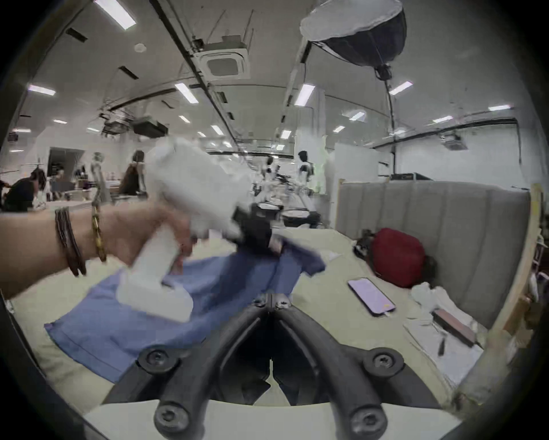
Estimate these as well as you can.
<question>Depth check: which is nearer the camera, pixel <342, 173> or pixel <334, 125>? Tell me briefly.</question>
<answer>Pixel <342, 173>, by the look of it.</answer>
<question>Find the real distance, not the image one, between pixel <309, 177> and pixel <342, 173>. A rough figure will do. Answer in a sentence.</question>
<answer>I get 0.7 meters.</answer>
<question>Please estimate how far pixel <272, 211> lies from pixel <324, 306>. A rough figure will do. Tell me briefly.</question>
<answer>roughly 3.5 meters</answer>
